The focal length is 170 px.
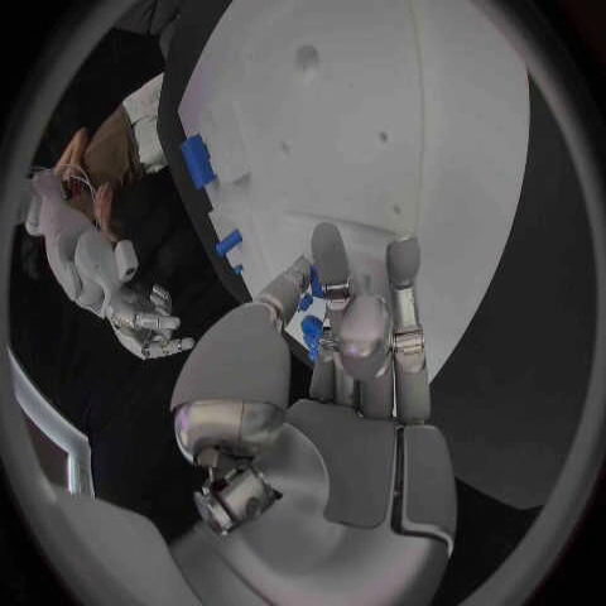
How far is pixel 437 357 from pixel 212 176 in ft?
0.982

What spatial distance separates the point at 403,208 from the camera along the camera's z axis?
77mm

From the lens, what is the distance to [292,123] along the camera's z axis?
0.089 metres

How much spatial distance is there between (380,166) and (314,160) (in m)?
0.043

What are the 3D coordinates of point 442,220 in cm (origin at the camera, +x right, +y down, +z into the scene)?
(6.8, -3.4, 6.8)

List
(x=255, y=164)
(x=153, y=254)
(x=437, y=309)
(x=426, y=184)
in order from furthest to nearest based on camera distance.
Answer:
(x=153, y=254)
(x=255, y=164)
(x=437, y=309)
(x=426, y=184)

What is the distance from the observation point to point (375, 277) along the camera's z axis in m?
0.119

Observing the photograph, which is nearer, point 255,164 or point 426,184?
point 426,184

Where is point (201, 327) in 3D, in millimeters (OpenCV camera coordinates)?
(-662, 119, 985)

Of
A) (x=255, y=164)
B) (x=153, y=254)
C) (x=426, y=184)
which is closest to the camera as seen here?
(x=426, y=184)

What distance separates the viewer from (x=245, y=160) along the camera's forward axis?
0.140m

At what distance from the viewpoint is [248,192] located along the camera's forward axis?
0.556 ft

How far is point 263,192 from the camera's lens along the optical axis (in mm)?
151

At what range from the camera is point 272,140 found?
108mm

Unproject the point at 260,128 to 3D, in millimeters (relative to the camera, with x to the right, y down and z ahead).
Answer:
(-35, -109, 107)

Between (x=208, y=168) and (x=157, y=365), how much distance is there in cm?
121.5

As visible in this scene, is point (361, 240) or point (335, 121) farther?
point (361, 240)

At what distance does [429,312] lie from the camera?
0.335 ft

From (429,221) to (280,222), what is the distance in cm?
12.8

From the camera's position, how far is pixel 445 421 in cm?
15.2

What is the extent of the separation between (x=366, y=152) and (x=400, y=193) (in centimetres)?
2.4

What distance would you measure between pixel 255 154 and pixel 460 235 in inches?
6.19
